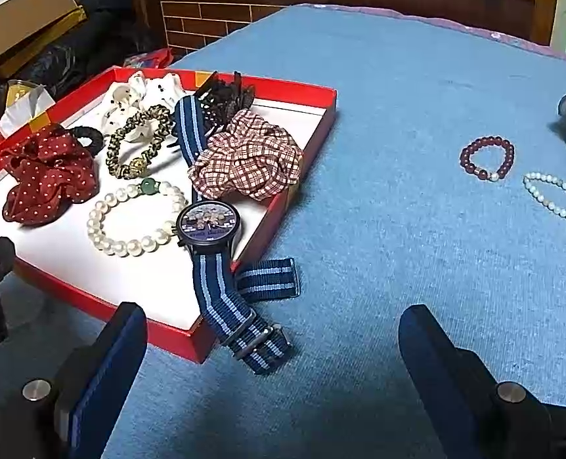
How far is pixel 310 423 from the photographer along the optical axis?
6.53 inches

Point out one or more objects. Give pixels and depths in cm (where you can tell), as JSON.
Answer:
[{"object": "pearl bracelet", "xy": [136, 225]}, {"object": "red tray", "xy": [266, 227], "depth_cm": 23.8}, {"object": "counter", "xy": [412, 261], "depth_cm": 23.5}, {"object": "dark-red bracelet", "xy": [487, 159]}]

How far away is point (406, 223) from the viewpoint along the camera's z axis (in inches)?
10.19

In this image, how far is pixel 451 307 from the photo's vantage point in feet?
0.682

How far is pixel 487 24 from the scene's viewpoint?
0.722 metres

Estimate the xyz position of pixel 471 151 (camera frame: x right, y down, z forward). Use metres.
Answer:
(0.164, -0.066, 0.320)

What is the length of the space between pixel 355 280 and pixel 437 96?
0.284m

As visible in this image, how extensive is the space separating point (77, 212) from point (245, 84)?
7.95 inches

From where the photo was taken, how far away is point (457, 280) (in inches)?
8.73

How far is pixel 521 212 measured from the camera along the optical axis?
26.3 cm

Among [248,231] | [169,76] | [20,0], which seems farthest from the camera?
[20,0]

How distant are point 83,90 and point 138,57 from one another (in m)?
0.870

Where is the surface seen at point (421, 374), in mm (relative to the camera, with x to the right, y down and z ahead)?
(36, 38, 96)

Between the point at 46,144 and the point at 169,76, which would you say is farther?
the point at 169,76

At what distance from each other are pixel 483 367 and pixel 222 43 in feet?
1.968

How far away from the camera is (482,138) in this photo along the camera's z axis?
0.331 m

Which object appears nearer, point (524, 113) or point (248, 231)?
point (248, 231)

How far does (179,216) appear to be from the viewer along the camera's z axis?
9.75 inches
